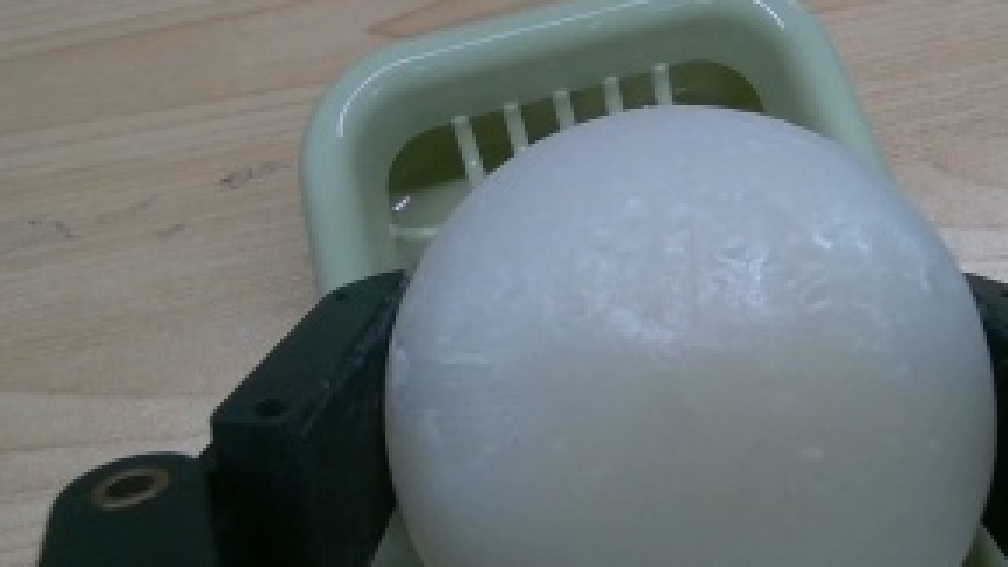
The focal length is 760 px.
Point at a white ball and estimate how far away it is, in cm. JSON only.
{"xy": [691, 386], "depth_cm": 6.8}
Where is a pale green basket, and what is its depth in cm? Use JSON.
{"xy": [691, 40], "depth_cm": 12.5}
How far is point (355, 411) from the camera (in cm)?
7.5
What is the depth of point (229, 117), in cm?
15.0
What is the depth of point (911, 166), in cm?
14.7
